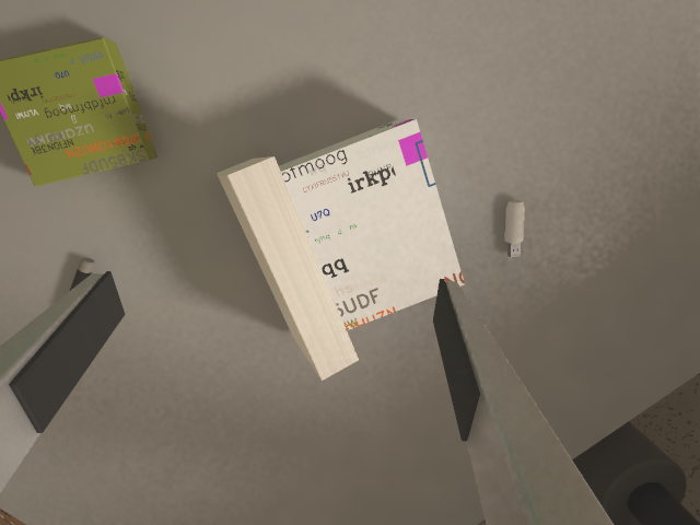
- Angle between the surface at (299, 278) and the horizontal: 15°
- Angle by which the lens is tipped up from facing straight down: 19°
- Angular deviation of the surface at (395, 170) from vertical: 90°
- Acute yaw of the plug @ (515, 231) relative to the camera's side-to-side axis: 86°
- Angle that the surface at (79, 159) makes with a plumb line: 90°
